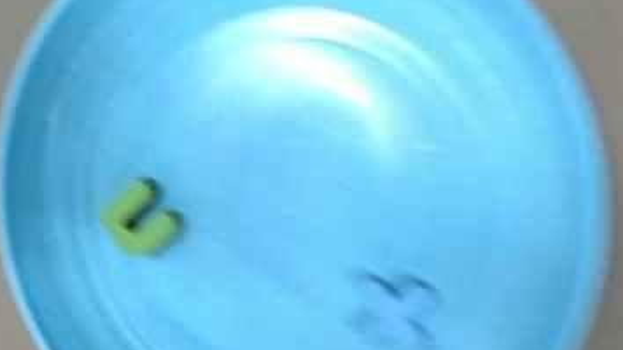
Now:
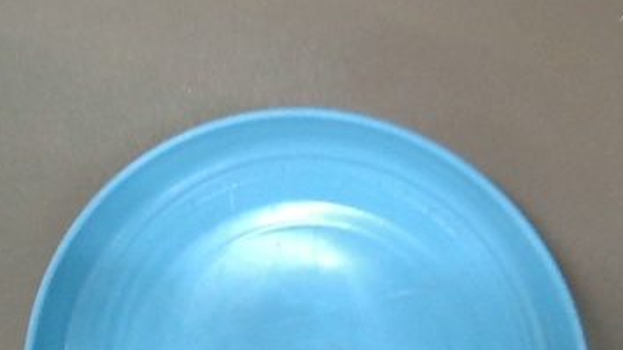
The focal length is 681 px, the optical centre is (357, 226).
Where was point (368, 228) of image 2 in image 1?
[410, 66]
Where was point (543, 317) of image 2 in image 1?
[567, 216]
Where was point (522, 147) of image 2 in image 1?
[608, 23]
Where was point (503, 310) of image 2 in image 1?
[526, 196]
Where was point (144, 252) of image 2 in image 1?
[159, 23]
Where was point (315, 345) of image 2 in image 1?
[318, 175]
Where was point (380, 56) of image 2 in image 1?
out of view
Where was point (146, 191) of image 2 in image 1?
out of view
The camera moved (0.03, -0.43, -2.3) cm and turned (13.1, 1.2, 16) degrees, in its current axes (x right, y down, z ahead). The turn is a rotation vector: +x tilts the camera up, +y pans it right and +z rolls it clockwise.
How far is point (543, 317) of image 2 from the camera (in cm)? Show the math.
In image 1: (567, 216)
Lens distortion: small
Without the rotation = (567, 216) rotated by (-13.1, -1.2, -16) degrees = (565, 315)
Parallax in x = 565 − 543 = 22 px
Pixels from centre = 565 − 357 = 208 px
Depth = (focal length × move right − pixels from centre × move ahead) / parallax = (681 × 0.03 − 208 × (-2.3)) / 22 = (20.43 − (-478.4)) / 22 = 498.83 / 22 = 22.7 cm
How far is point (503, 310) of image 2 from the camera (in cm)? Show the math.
In image 1: (526, 196)
Lens distortion: small
Without the rotation = (526, 196) rotated by (-13.1, -1.2, -16) degrees = (519, 307)
Parallax in x = 519 − 503 = 16 px
Pixels from centre = 519 − 357 = 162 px
Depth = (focal length × move right − pixels from centre × move ahead) / parallax = (681 × 0.03 − 162 × (-2.3)) / 16 = (20.43 − (-372.6)) / 16 = 393.03 / 16 = 24.6 cm
